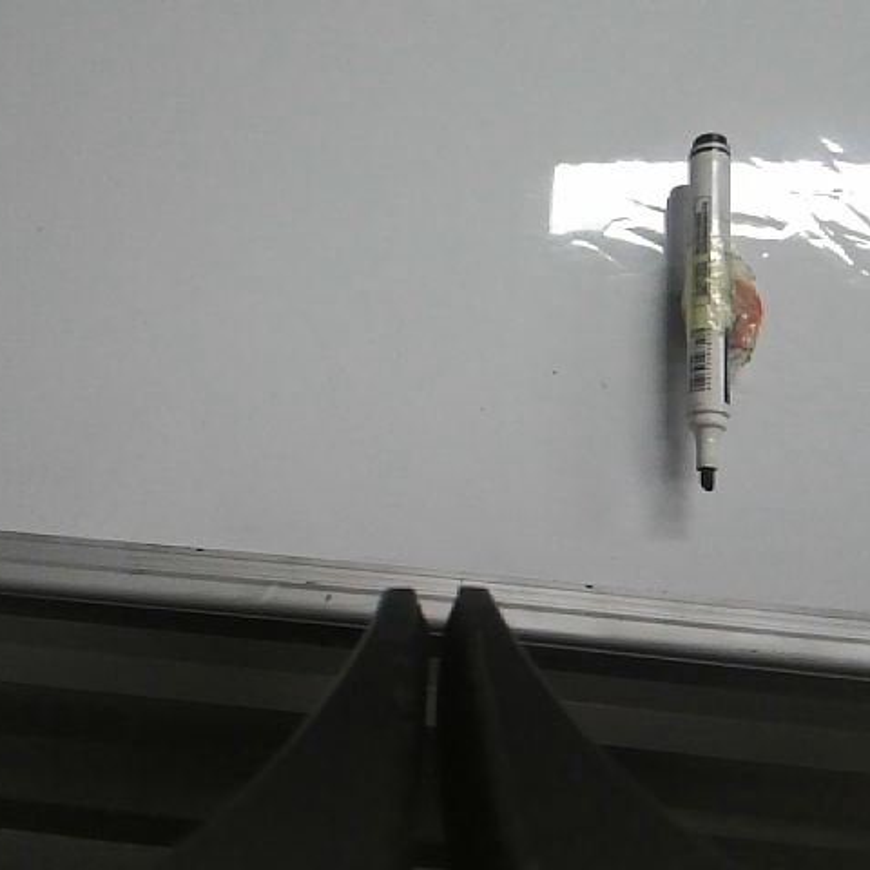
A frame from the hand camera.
What length does the white marker have, in centimetres? -> 13.5 cm
Find the true width of the white marker. In centimetres, please. -> 1.6 cm
what depth is the white marker at
In centimetres, please. -> 32.0 cm
